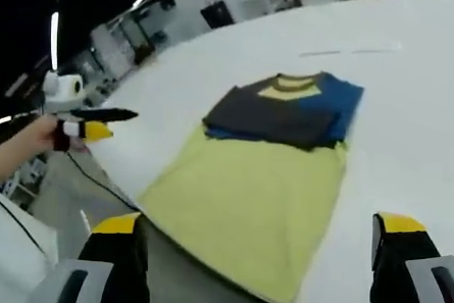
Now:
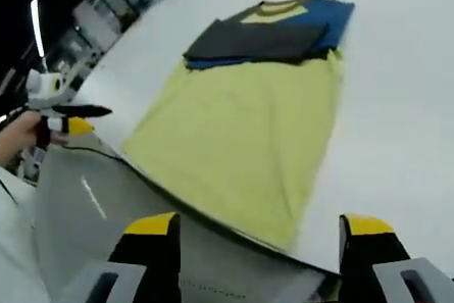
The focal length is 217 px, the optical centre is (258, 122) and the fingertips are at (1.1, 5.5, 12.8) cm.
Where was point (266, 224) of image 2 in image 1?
[272, 286]
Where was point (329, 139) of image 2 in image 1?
[329, 223]
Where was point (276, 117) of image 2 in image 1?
[287, 200]
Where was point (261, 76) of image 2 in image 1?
[274, 157]
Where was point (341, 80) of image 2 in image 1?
[345, 169]
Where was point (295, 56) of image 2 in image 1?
[307, 143]
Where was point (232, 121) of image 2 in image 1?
[247, 198]
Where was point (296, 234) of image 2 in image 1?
[296, 294]
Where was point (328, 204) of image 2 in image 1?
[323, 274]
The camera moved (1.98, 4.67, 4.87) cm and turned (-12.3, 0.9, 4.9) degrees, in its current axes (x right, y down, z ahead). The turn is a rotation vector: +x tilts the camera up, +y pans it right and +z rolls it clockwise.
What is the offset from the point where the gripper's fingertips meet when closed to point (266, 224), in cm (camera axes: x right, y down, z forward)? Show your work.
Same point in image 1: (272, 286)
Lens distortion: too large to triangulate
Depth by eye ≈ 18.5 cm
Right of the camera ≈ 0.8 cm
Down from the camera ≈ 9.5 cm
From the fingertips = (right, down, depth) − fingertips = (0.8, 9.5, 18.5) − (1.1, 5.5, 12.8) = (-0.3, 4.0, 5.7) cm
Between the fingers? no
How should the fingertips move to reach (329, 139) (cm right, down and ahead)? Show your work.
Same point in image 1: (329, 223)
Lens distortion: too large to triangulate
Depth by eye ≈ 20.8 cm
Right of the camera ≈ 7.0 cm
Down from the camera ≈ 1.7 cm
From the fingertips = (right, down, depth) − fingertips = (7.0, 1.7, 20.8) − (1.1, 5.5, 12.8) = (5.9, -3.8, 8.0) cm
Between the fingers? no
